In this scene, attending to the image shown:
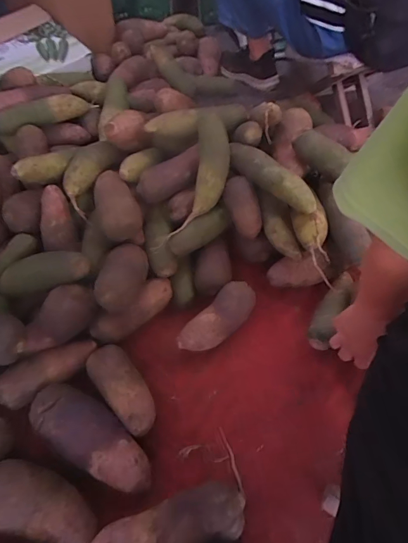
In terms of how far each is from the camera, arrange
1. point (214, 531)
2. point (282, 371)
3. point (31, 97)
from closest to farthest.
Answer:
point (214, 531) < point (282, 371) < point (31, 97)

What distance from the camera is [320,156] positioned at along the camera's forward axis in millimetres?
700

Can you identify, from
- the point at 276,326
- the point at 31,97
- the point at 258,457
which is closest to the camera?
the point at 258,457

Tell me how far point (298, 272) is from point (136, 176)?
0.355 metres

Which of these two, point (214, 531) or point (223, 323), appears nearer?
point (214, 531)

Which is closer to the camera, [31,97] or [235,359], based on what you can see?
[235,359]

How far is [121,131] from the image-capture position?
0.760 metres

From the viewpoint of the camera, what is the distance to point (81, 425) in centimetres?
53.3

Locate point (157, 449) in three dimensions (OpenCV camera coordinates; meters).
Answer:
(-0.071, 0.272, 0.584)

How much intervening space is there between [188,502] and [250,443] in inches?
5.47

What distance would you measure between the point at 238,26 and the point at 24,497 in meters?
1.308

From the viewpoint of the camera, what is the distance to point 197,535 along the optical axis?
0.446 metres

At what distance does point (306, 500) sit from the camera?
524mm

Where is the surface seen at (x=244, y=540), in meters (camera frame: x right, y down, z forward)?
(0.052, 0.351, 0.497)

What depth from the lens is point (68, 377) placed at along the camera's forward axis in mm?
619

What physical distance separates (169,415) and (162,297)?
0.654 ft

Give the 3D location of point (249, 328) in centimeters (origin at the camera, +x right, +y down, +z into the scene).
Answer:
(8.4, 10.4, 69.4)

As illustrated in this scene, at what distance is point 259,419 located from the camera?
59.1 cm

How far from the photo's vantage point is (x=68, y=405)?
0.545 metres

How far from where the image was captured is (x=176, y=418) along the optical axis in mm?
608

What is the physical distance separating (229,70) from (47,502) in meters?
1.232

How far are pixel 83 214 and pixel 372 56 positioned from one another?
71.0 cm

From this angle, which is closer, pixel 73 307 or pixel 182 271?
pixel 73 307
